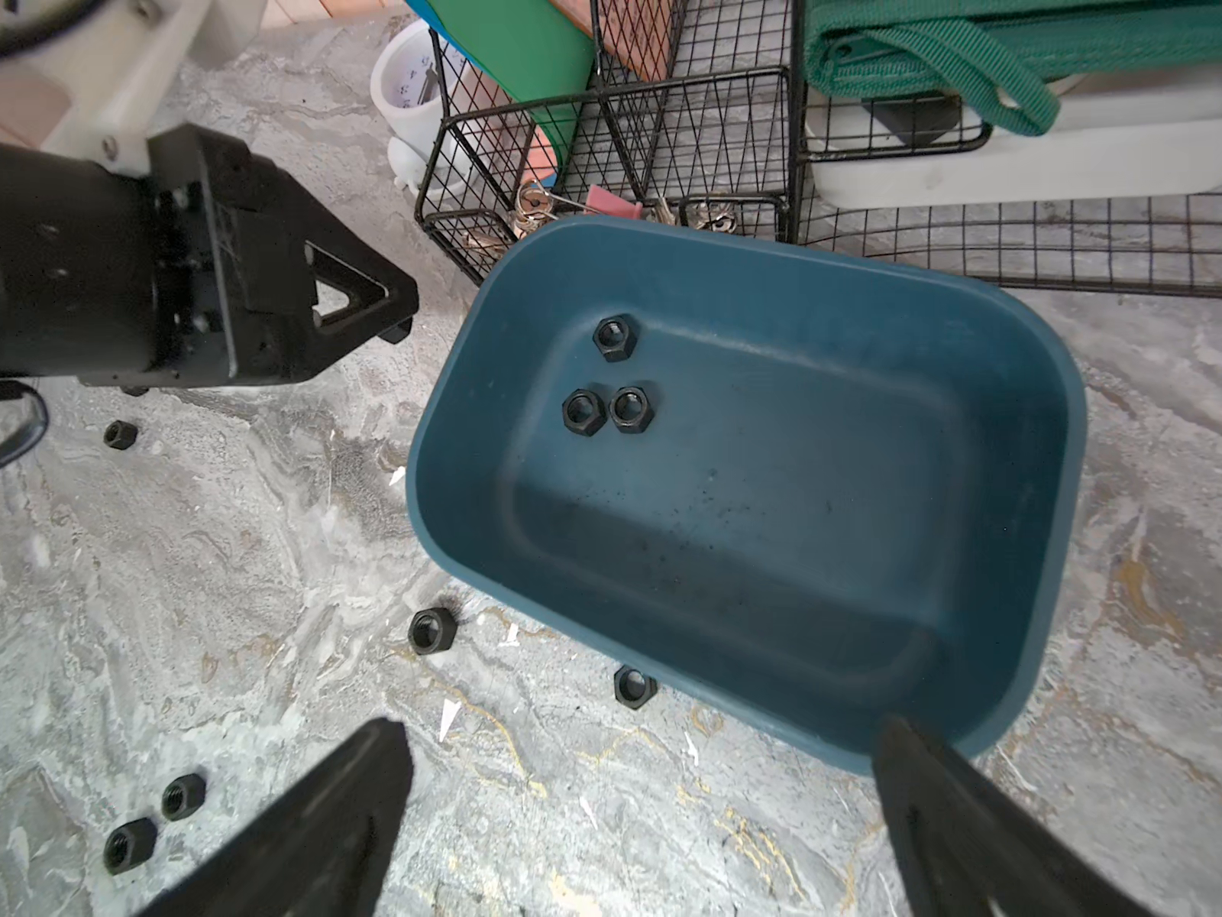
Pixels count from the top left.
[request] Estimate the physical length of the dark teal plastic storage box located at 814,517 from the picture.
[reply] I make the dark teal plastic storage box located at 814,517 about 9.9 inches.
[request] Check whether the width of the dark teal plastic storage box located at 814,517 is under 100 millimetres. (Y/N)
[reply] N.
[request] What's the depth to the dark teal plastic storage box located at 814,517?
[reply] Looks like 9.6 inches.
